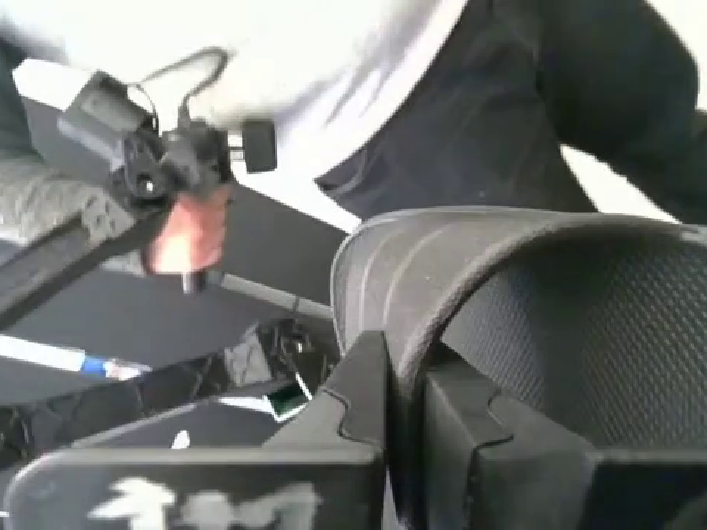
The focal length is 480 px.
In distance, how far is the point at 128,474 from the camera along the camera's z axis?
0.034 meters

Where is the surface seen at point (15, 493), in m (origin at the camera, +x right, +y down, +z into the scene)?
(-0.025, 0.017, 0.035)

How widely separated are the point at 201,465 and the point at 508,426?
4.3 cm

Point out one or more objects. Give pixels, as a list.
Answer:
- person (317,89)

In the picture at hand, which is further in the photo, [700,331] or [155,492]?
[700,331]

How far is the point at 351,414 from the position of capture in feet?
0.214

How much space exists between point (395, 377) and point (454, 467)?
0.075 ft

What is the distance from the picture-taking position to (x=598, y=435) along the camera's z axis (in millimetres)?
122

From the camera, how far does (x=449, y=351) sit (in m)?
0.090

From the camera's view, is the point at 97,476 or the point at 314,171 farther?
the point at 314,171

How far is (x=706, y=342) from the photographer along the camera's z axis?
0.106 meters

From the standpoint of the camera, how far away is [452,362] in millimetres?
84

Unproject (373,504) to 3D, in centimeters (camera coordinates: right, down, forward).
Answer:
(0.1, 1.8, 3.6)

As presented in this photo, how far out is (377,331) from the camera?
10.1 centimetres

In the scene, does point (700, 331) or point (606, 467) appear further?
point (700, 331)

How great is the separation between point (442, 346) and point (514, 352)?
53 mm

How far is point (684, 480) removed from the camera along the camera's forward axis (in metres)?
0.035
